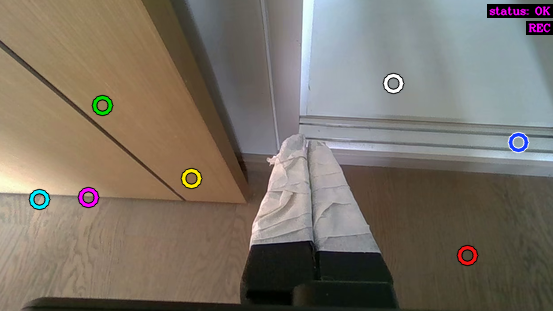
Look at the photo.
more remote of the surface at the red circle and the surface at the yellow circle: surface at the red circle
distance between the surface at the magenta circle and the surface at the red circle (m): 0.948
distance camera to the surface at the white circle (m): 0.814
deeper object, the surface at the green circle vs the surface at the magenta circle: surface at the magenta circle
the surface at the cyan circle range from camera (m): 0.764
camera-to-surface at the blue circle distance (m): 0.729
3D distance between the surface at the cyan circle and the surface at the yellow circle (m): 0.490
